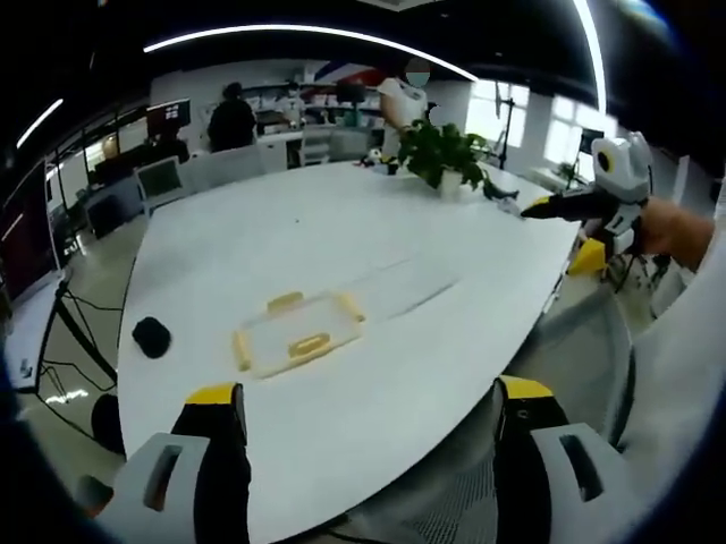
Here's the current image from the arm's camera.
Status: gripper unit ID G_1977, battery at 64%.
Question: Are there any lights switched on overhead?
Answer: Yes, there are bright strip lights on overhead.

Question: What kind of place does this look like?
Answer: It looks like an office or lab workspace with people in the background.

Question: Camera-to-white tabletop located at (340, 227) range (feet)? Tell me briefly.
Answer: Approximately 2.0 feet.

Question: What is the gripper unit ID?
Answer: G_1977

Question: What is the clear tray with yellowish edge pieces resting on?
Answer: The big white table.

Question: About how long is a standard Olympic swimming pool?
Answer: 50 metres

